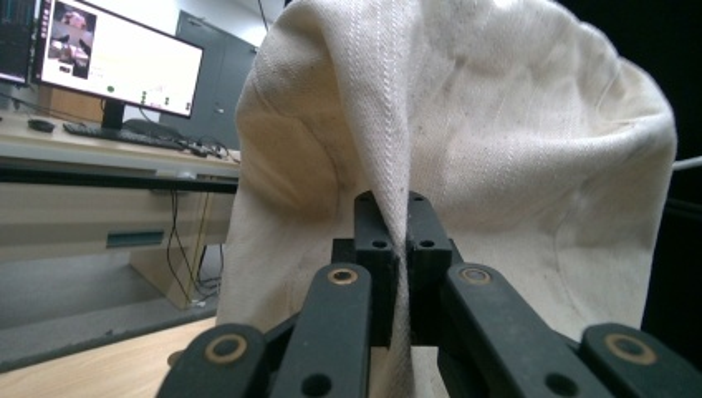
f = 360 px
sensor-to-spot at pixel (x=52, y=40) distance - 1.4 m
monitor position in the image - (x=116, y=58)
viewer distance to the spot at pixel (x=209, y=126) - 3.8 m
